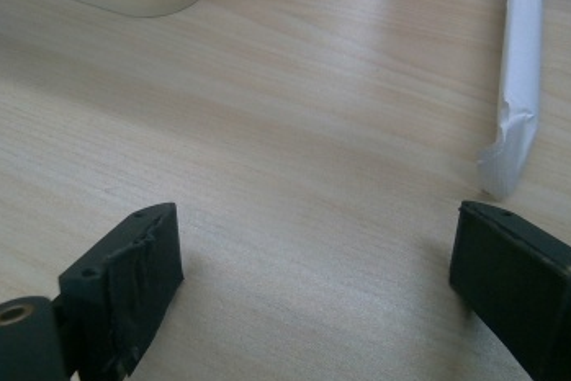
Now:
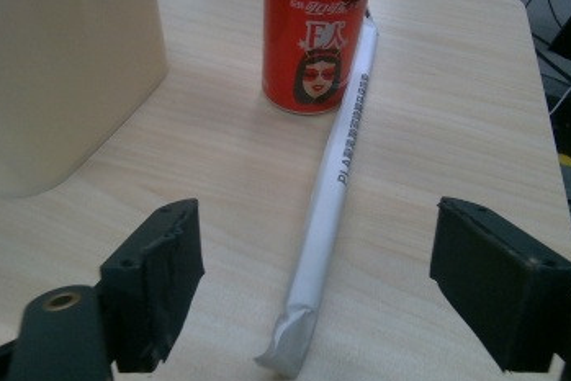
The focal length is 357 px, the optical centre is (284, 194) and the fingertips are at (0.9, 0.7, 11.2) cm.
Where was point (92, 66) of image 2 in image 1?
out of view
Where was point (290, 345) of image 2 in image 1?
[512, 149]
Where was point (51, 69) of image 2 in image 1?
out of view
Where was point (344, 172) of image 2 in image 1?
out of view
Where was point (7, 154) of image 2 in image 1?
out of view
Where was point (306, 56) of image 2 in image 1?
out of view
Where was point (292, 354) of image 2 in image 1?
[512, 162]
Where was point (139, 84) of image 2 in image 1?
out of view
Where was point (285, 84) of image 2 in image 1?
out of view
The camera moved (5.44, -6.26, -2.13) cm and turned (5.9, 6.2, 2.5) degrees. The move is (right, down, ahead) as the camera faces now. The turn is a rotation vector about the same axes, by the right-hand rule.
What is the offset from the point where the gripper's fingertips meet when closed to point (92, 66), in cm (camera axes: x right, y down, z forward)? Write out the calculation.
Same point in image 1: out of view, so can't triangulate
Depth by eye ~ 17.8 cm
Right of the camera ~ -9.7 cm
Down from the camera ~ -6.5 cm
Offset = (right, down, depth) - fingertips = (-9.7, -6.5, 17.8) - (0.9, 0.7, 11.2) = (-10.6, -7.2, 6.6) cm
Would closing now pinch that exact spot? no
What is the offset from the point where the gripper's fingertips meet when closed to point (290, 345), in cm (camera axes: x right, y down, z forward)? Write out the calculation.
Same point in image 1: (512, 149)
Lens distortion: small
Without the rotation = (512, 149) rotated by (-5.9, -6.2, -2.5) degrees = (458, 179)
Parallax in x = 458 - 290 = 168 px
Pixels from centre = 458 - 284 = 174 px
Depth = (focal length * move right - pixels from centre * move ahead) / parallax = (357 * 5.44 - 174 * (-2.13)) / 168 = (1942.08 - (-370.62)) / 168 = 2312.7 / 168 = 13.8 cm
Right of the camera = (x - centre x) * depth / focal length = (290 - 284) * 13.8 / 357 = 0.2 cm
Down from the camera = (y - centre y) * depth / focal length = (345 - 194) * 13.8 / 357 = 5.8 cm
Offset = (right, down, depth) - fingertips = (0.2, 5.8, 13.8) - (0.9, 0.7, 11.2) = (-0.7, 5.1, 2.6) cm
Would closing now pinch that exact spot? no
